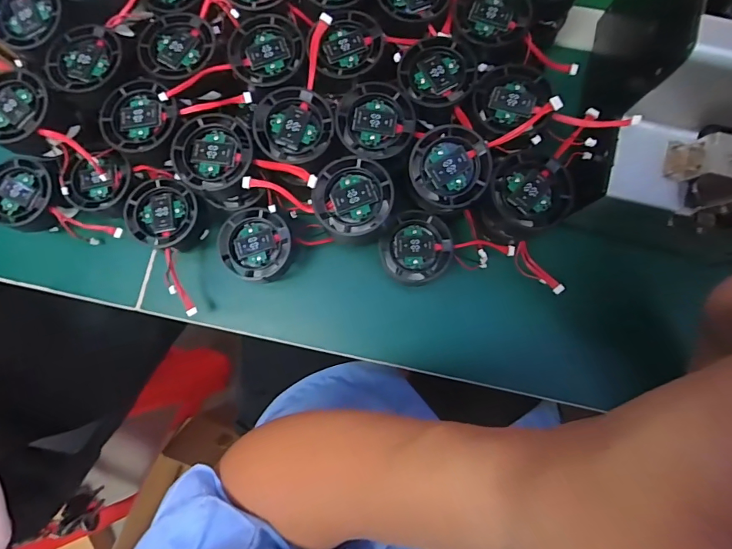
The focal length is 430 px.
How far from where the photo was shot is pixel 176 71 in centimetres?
29.0

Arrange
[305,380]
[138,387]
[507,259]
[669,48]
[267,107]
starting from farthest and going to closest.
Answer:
[138,387] → [305,380] → [507,259] → [267,107] → [669,48]

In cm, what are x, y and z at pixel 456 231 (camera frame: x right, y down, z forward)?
(7.0, -3.4, 33.0)

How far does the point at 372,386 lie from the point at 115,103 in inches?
13.92

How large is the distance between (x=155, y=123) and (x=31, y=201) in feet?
0.395

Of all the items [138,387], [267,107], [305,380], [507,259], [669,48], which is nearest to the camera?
[669,48]

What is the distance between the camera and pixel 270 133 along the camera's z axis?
28.5 cm

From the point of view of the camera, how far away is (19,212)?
1.060 feet

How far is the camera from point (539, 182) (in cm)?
27.4

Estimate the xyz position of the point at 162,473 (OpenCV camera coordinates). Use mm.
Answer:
(-347, 337, 758)

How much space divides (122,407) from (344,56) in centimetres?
52.3

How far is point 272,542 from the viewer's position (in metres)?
0.238

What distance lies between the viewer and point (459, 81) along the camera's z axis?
0.923ft

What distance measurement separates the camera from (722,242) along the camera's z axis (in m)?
0.264

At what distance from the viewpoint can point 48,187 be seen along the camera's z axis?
0.322 m

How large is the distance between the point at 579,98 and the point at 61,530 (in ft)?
2.592

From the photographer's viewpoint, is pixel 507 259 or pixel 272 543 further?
pixel 507 259

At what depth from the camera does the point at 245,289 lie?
35.6 cm

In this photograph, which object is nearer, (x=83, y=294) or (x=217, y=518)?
(x=217, y=518)

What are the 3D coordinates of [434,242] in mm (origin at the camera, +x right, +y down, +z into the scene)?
(50, -24, 313)

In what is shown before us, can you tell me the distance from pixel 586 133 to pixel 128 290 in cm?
36.6

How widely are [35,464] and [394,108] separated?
1.799 ft
